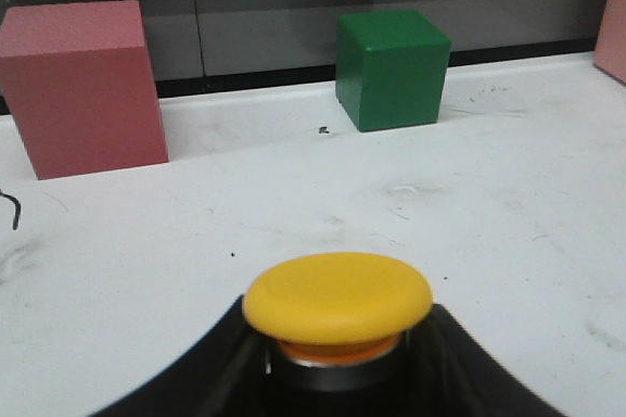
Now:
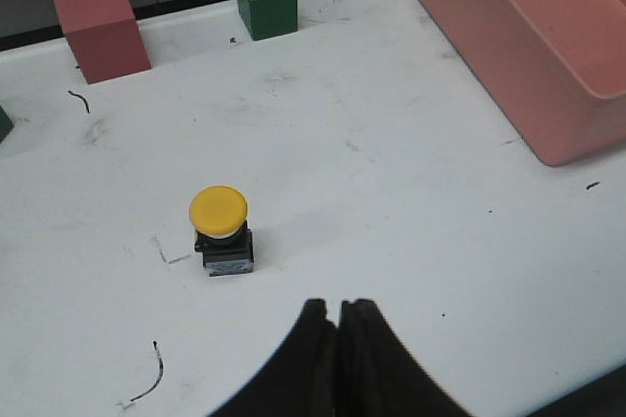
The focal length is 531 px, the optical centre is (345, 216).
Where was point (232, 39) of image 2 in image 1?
[323, 129]
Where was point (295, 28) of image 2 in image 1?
[434, 119]
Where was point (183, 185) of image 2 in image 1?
hidden
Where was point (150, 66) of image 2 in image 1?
[166, 158]
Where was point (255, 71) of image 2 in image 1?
[363, 175]
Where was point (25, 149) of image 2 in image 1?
out of view
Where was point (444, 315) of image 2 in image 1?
out of view
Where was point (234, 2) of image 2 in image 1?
[331, 84]
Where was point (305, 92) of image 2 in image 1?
[466, 216]
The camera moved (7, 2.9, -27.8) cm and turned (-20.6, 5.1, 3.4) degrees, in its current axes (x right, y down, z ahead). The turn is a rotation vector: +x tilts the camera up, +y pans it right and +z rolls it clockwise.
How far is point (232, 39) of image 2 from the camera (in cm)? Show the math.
Match in image 1: (323, 129)
Lens distortion: small
Corrected for the turn = (323, 129) rotated by (20.6, -5.1, -3.4) degrees = (256, -88)
Disparity in y = -88 − 39 = -127 px
Pixels from centre = -88 − 216 = -304 px
Depth = (focal length × move down − pixels from centre × move ahead) / disparity = (531 × 2.9 − (-304) × (-27.8)) / (-127) = (1539.9 − 8451.2) / (-127) = -6911.3 / (-127) = 54.4 cm
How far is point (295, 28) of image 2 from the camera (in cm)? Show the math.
Match in image 1: (434, 119)
Lens distortion: small
Corrected for the turn = (434, 119) rotated by (20.6, -5.1, -3.4) degrees = (382, -105)
Disparity in y = -105 − 28 = -133 px
Pixels from centre = -105 − 216 = -321 px
Depth = (focal length × move down − pixels from centre × move ahead) / disparity = (531 × 2.9 − (-321) × (-27.8)) / (-133) = (1539.9 − 8923.8) / (-133) = -7383.9 / (-133) = 55.5 cm
